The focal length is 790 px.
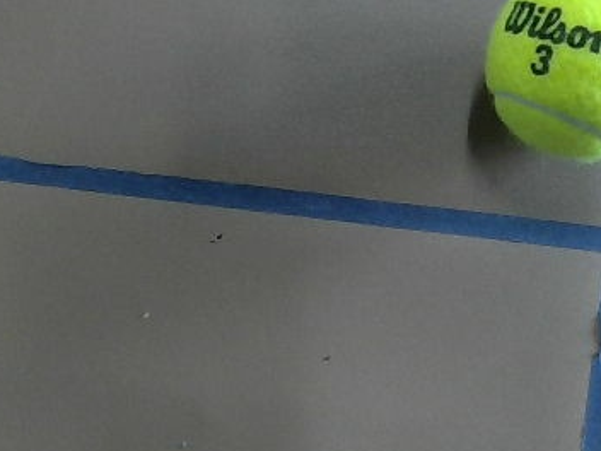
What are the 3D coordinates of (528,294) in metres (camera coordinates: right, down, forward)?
(0.090, 0.027, 0.309)

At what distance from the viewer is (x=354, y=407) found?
312 millimetres

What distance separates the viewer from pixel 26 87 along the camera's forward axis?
326 millimetres

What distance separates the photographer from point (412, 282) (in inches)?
12.29

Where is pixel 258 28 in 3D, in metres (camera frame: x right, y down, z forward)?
(-0.016, -0.078, 0.320)

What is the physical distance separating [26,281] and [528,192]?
8.05 inches

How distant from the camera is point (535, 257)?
0.309m

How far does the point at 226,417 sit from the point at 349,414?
0.050 metres

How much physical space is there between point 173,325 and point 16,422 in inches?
2.99

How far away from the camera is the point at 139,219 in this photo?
32.1 centimetres

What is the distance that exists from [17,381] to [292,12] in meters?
0.185

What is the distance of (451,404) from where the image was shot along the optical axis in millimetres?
310

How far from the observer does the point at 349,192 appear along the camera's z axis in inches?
12.41

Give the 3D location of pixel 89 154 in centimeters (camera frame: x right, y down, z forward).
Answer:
(-8.5, -2.8, 32.4)

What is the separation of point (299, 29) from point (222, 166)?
0.062 metres

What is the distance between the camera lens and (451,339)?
0.310 metres

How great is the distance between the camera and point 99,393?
32.0cm

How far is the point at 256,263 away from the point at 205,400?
0.193ft
